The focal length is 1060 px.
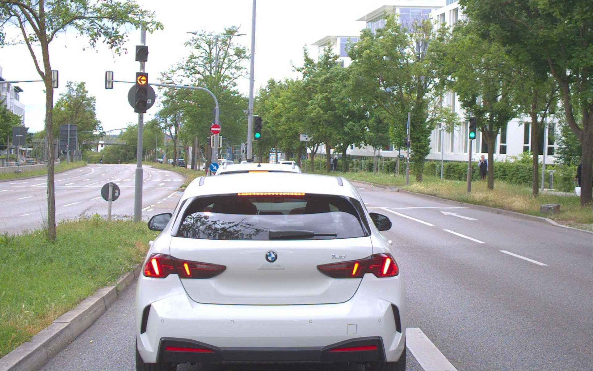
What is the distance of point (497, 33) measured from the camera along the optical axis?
109 ft

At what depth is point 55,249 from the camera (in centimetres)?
1529

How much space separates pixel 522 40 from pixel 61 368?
27629 millimetres

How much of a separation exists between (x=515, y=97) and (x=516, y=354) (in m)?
35.9

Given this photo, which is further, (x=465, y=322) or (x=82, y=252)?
(x=82, y=252)

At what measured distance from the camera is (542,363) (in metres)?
8.44

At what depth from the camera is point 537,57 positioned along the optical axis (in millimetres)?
32043

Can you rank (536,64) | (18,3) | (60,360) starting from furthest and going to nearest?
(536,64)
(18,3)
(60,360)

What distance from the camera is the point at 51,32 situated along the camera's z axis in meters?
15.7

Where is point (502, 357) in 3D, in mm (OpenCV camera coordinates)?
(1705, 1428, 8652)

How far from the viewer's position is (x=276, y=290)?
6609 mm

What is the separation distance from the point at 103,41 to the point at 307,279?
10.2m

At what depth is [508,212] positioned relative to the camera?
33265 millimetres

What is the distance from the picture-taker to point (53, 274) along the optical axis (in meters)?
12.5

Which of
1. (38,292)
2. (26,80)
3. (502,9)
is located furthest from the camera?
(26,80)

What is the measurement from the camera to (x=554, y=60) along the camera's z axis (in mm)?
34370

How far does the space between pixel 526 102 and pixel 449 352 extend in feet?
96.4

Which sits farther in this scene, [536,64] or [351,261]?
[536,64]

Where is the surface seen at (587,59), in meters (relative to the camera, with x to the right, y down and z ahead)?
(8.64, -3.58, 31.21)

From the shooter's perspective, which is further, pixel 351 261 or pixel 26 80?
pixel 26 80

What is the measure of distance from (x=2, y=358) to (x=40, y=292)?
3100mm

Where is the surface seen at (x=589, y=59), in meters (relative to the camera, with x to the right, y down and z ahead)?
(8.67, -3.58, 31.13)

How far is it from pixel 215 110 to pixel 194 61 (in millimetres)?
15198
